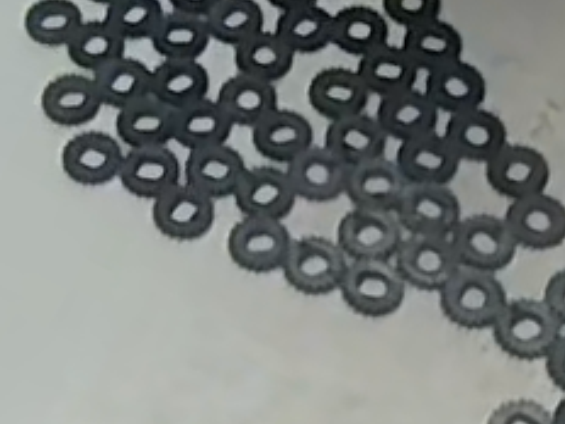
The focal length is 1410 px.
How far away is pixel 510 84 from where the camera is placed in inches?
10.44

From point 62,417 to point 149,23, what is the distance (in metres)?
0.081

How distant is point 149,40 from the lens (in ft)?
0.880

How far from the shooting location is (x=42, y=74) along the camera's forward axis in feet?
0.864

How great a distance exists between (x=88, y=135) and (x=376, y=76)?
0.055m

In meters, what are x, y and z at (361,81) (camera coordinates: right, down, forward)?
(0.015, -0.024, 0.264)

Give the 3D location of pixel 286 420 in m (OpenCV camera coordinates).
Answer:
(0.001, 0.034, 0.233)

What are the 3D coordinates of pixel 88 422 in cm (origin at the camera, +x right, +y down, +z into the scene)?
(-3.2, 3.5, 23.1)

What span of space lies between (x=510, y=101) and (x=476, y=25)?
0.058 feet

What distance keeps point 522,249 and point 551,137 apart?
24 millimetres

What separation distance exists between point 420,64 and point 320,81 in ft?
0.064

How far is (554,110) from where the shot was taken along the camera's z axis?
0.262m

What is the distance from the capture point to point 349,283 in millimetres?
244

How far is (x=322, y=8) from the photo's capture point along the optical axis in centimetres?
27.3

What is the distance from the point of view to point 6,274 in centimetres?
24.3

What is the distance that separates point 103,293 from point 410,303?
2.07 inches

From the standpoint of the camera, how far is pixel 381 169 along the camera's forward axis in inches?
10.03

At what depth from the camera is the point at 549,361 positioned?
0.236 metres
